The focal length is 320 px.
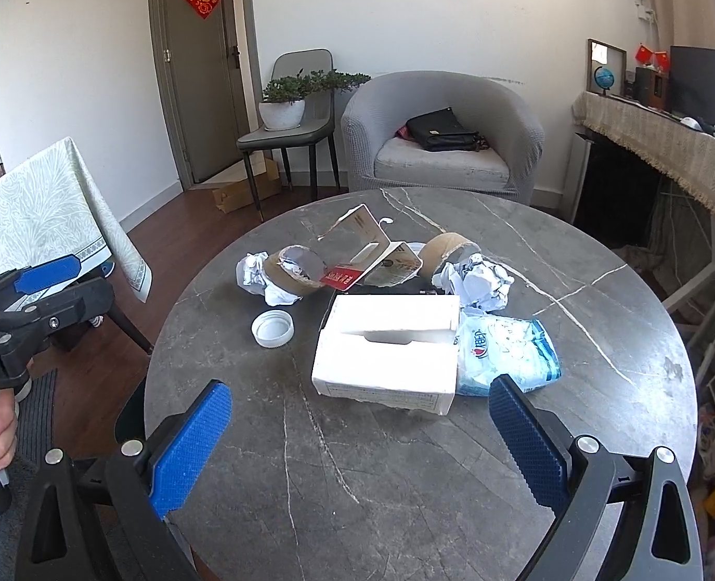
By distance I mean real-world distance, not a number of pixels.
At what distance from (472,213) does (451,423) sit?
0.279m

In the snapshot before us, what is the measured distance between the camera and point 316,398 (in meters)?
0.193

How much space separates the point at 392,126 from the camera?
128.1cm

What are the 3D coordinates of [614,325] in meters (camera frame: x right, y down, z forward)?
(0.224, 0.032, 0.210)

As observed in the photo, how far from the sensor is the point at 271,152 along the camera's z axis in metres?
1.808

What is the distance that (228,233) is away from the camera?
1492mm

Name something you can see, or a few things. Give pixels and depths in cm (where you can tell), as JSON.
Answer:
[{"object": "round grey marble table", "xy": [411, 498], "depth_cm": 13.8}, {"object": "white carton", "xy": [385, 358], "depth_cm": 16.4}, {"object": "cloth-covered table", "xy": [31, 217]}, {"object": "white bottle cap", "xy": [272, 329], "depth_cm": 23.8}, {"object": "blue-white tissue pack", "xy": [510, 352], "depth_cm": 18.1}]

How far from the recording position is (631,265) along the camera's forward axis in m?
1.068

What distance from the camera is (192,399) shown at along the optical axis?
7.53 inches

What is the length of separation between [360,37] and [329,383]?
1705 mm

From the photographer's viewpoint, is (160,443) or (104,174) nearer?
(160,443)

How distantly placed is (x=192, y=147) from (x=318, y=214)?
2338mm

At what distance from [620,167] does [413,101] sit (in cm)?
103.8

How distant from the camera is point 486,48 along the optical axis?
1.118 metres

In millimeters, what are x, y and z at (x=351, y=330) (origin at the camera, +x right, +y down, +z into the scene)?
(-3, 22, 176)

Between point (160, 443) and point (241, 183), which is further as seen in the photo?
point (241, 183)

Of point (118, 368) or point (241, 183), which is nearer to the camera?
point (118, 368)

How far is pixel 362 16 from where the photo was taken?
1.160 metres
